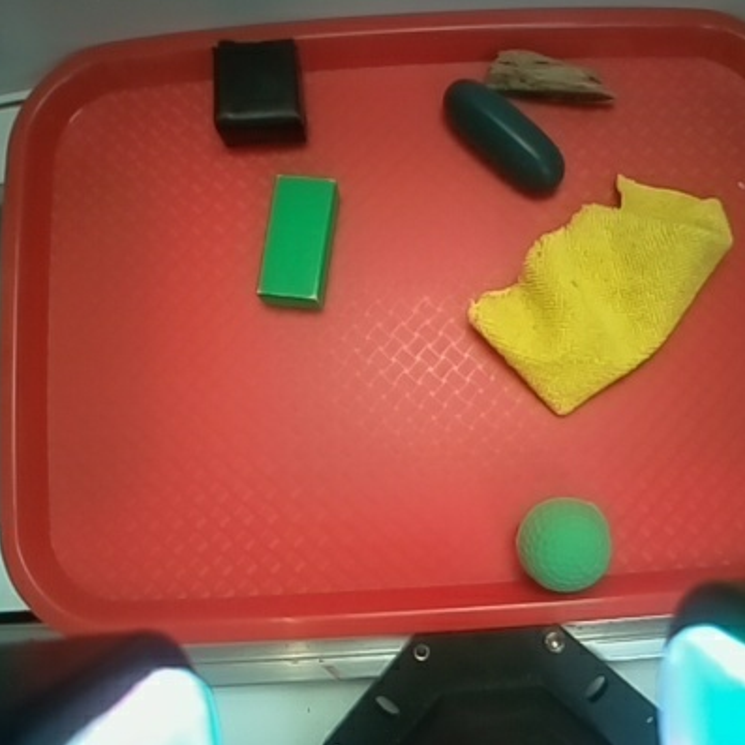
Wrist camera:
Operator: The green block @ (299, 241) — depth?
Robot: 28.2 cm or so.
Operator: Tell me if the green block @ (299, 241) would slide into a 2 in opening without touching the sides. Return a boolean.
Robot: true
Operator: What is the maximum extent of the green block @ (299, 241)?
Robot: It's 6.3 cm long.
